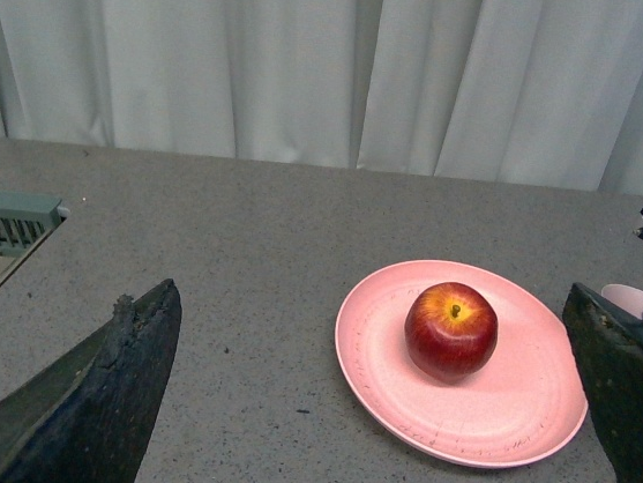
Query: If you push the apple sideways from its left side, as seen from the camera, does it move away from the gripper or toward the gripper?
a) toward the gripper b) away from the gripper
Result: b
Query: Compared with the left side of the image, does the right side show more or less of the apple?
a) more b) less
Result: a
